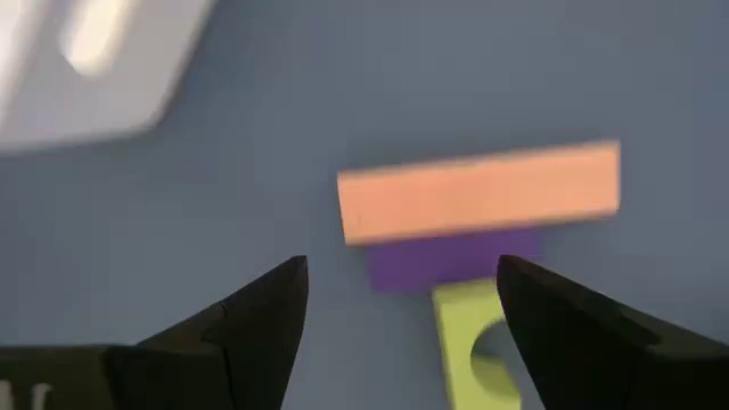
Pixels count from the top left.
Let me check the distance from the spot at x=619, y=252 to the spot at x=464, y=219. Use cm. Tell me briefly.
Roughly 8.5 centimeters in a straight line.
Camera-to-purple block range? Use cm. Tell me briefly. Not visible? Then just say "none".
The camera is 17.9 centimeters from the purple block.
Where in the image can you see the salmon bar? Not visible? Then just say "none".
x=478, y=190
